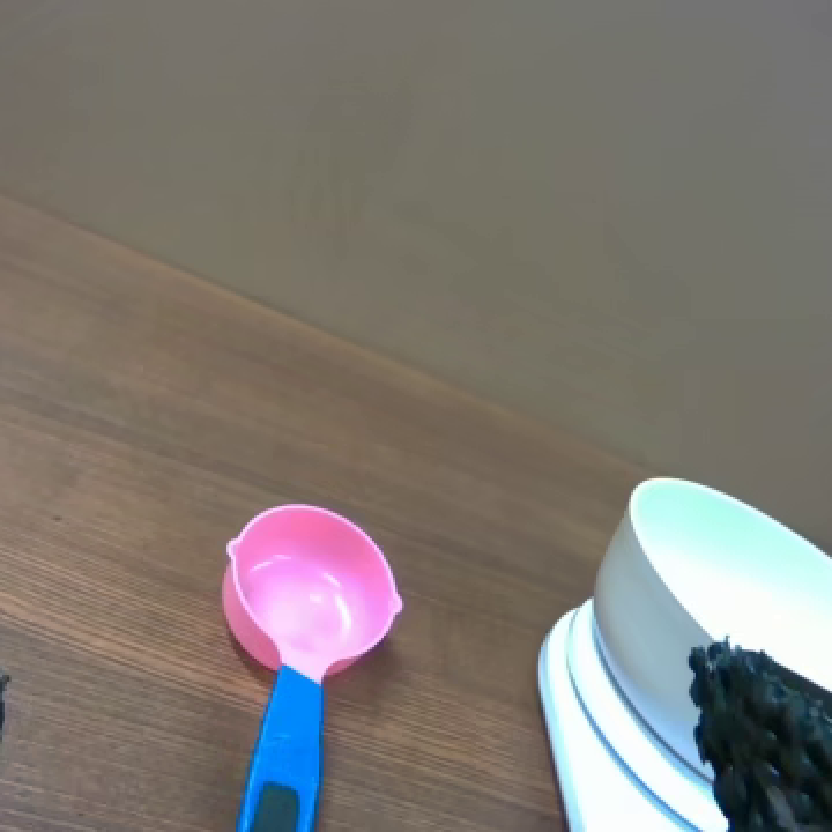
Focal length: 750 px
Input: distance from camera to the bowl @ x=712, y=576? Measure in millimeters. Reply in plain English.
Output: The bowl @ x=712, y=576 lies at roughly 405 mm from the camera.
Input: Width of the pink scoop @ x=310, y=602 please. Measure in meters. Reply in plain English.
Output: Width-wise, the pink scoop @ x=310, y=602 comes in at 0.072 m.
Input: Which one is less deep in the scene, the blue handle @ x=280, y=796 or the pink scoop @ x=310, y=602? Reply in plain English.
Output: Of the pink scoop @ x=310, y=602 and the blue handle @ x=280, y=796, the one nearer the lens is the blue handle.
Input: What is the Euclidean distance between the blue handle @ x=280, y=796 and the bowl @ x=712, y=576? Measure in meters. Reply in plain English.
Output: distance from the blue handle @ x=280, y=796 to the bowl @ x=712, y=576 is roughly 0.270 m
